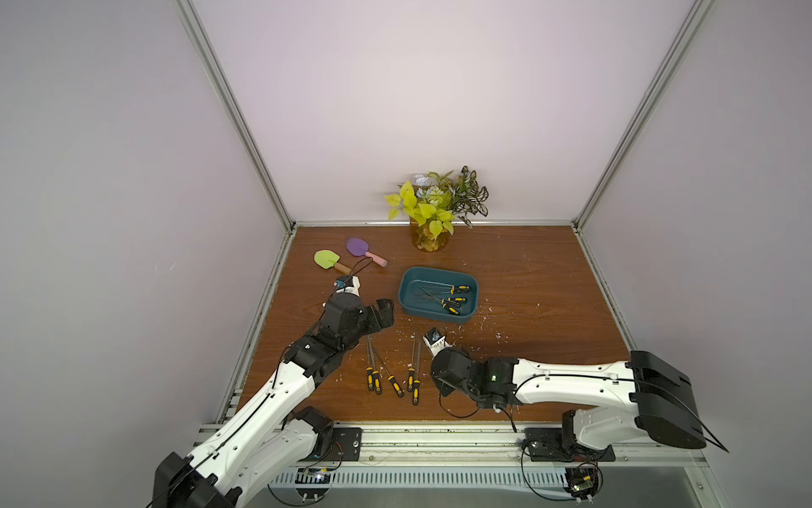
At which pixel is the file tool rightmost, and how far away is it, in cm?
(459, 288), 101.0 cm
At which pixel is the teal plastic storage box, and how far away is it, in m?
(443, 297), 1.009 m
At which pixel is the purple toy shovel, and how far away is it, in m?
(357, 247), 1.171 m
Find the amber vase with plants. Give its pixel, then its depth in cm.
(430, 227), 96.5 cm
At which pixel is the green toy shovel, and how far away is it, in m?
(326, 259), 1.134 m
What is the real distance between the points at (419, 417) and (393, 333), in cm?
24.7
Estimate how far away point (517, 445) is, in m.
0.77
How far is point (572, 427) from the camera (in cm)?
64.8
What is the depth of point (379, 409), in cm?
82.1
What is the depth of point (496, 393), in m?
0.55
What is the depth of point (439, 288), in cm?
104.3
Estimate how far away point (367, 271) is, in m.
1.10
